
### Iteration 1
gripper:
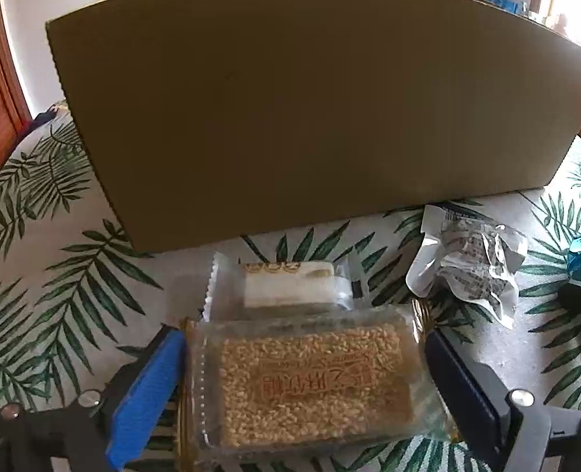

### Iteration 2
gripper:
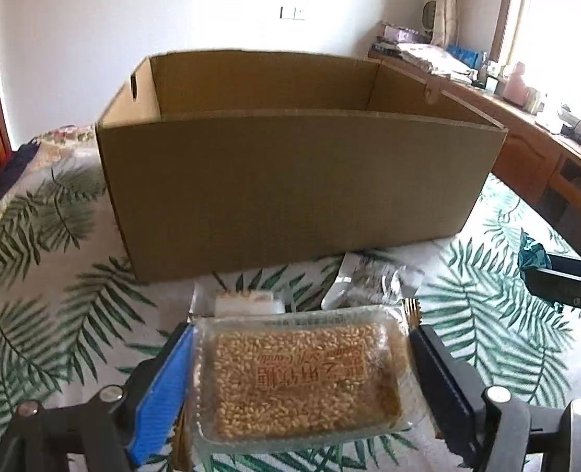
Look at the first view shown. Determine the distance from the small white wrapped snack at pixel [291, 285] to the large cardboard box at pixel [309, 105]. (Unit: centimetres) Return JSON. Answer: {"estimate_cm": 7.1}
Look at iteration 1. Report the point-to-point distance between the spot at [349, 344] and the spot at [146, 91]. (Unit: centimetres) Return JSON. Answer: {"estimate_cm": 11.2}
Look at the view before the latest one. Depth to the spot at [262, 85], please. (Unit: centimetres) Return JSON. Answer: {"estimate_cm": 10.2}
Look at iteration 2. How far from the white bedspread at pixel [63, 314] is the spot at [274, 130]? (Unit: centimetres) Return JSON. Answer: {"estimate_cm": 19.3}
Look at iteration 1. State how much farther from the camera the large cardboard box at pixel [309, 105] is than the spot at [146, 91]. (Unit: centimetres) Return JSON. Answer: {"estimate_cm": 2.0}
